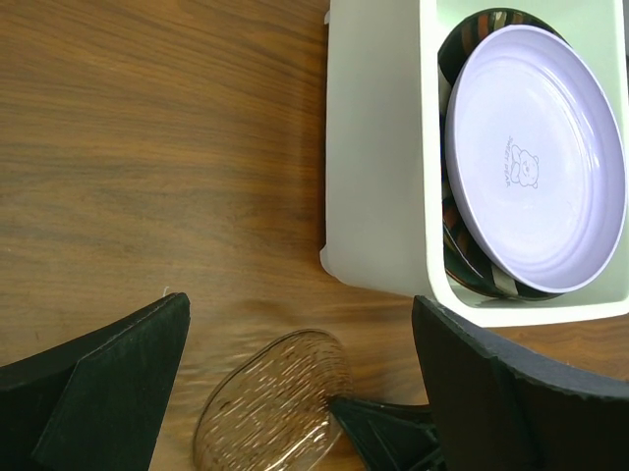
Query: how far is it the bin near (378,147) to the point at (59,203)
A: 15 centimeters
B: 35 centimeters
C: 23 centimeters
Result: C
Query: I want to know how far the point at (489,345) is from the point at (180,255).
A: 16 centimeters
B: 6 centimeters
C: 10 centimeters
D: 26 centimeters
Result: D
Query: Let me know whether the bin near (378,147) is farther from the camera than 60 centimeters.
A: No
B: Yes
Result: A
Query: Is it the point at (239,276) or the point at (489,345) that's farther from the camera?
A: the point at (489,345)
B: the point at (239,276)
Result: B
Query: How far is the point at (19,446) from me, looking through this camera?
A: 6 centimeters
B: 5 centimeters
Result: A
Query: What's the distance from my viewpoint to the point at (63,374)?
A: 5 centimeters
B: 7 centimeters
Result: B
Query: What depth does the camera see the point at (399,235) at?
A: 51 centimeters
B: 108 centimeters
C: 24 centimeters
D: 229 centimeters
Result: C
